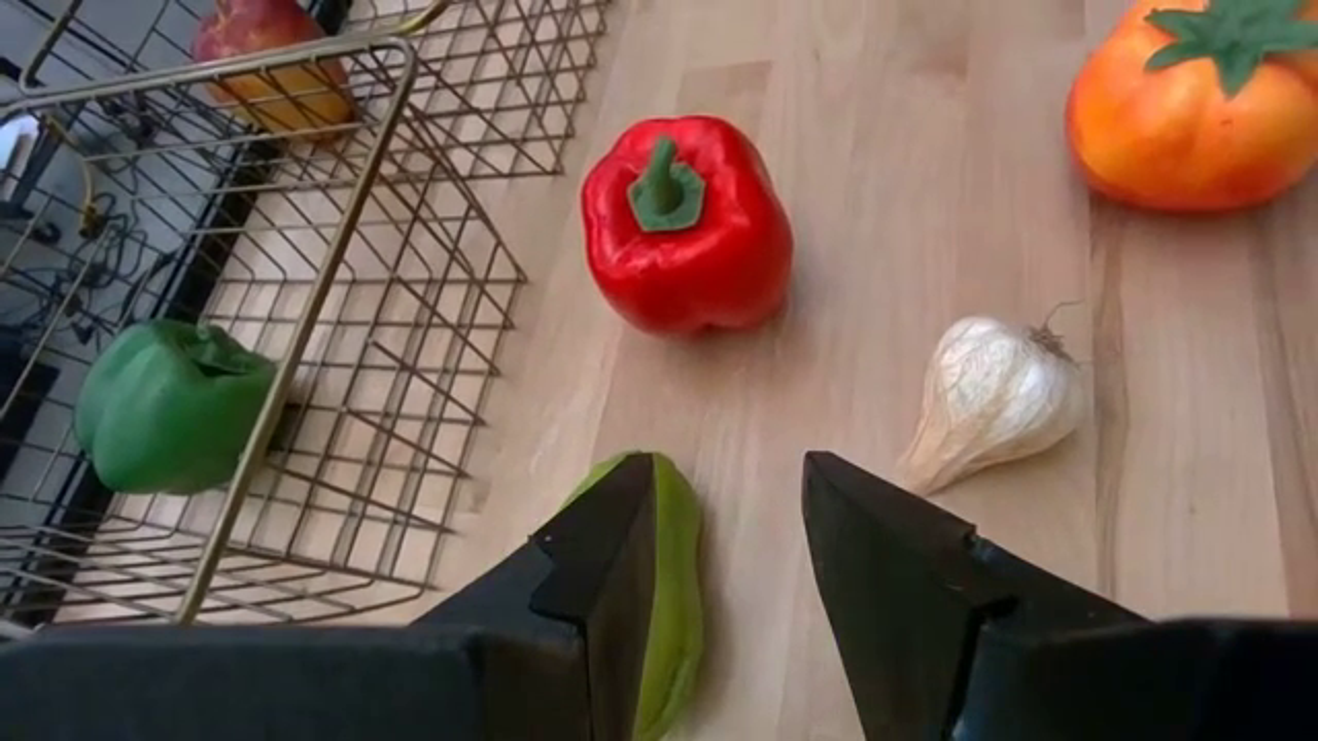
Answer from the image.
Looking at the red pepper at (686, 223), how wide is it?
=> 7.1 cm.
How far is the red pepper at (686, 223) away from the garlic bulb at (995, 396)?
=> 11.4 cm.
What depth does the camera see the red pepper at (686, 223) at?
=> 23.2 cm.
